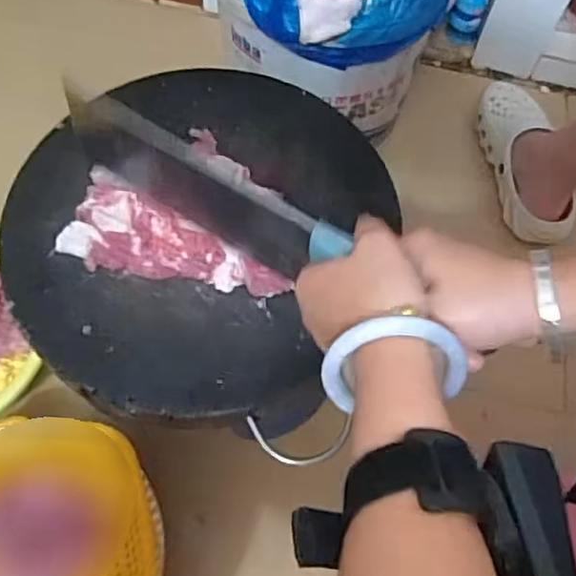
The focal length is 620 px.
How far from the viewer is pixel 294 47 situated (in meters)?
0.602

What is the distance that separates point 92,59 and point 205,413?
0.773m

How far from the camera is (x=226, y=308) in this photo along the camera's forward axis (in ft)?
1.524

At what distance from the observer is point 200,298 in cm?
46.7

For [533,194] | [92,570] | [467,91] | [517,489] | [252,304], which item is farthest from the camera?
[467,91]

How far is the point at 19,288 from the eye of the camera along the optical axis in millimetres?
463

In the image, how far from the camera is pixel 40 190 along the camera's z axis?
0.500 meters

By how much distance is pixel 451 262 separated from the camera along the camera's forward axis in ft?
1.113

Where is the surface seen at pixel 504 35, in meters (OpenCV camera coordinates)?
(0.325, -0.380, 0.884)

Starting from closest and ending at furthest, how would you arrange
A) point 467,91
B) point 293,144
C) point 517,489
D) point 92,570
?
point 517,489 → point 293,144 → point 92,570 → point 467,91

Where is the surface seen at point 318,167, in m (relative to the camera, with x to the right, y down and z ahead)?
(0.026, -0.104, 0.519)

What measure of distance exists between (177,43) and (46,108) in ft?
0.786

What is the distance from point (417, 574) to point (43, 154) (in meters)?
0.431

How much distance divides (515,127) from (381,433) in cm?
70.0

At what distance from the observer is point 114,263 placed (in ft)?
1.541

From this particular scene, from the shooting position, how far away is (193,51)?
3.251 feet

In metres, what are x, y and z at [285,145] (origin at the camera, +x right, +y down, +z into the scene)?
(-0.001, -0.125, 0.528)

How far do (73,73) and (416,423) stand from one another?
0.928 m

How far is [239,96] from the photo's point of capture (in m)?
0.551

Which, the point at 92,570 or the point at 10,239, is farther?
the point at 92,570

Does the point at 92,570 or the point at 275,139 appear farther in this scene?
the point at 92,570

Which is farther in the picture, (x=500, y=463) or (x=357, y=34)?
(x=357, y=34)

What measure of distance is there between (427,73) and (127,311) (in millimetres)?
697
